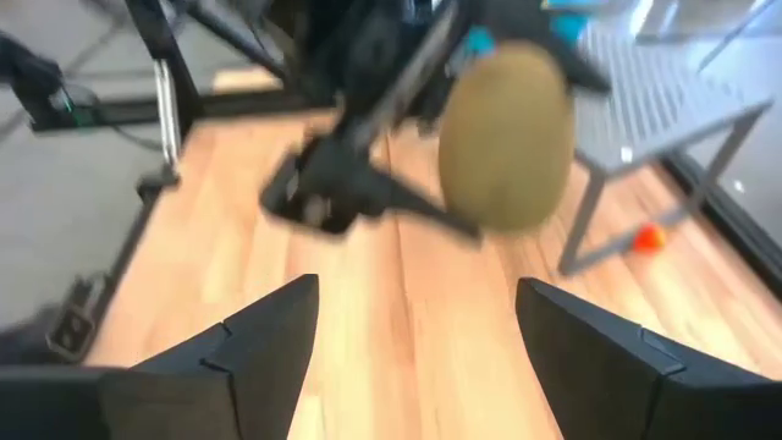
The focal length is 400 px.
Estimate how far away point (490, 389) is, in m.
0.364
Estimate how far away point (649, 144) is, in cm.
35.3
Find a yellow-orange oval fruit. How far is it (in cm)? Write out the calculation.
Location: (506, 128)
Opposite edges: (506, 44), (506, 231)
Span in the image = 231 − 44 = 187 px
Actual span ≈ 7.0 cm
Depth = focal length × actual span ÷ span in the image = 400 × 7.0 ÷ 187 = 15.0 cm
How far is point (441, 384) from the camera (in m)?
0.369
